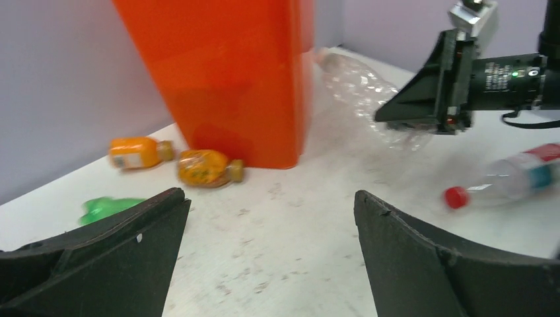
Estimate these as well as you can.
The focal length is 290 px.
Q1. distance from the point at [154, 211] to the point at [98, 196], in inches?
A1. ~21.2in

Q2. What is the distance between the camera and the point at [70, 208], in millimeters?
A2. ~538mm

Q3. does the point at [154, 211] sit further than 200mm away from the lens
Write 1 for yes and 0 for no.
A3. 0

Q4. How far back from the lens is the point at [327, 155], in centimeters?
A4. ~56.5cm

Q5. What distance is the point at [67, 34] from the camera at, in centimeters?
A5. ~50.9cm

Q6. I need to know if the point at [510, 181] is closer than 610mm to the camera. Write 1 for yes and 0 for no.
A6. 1

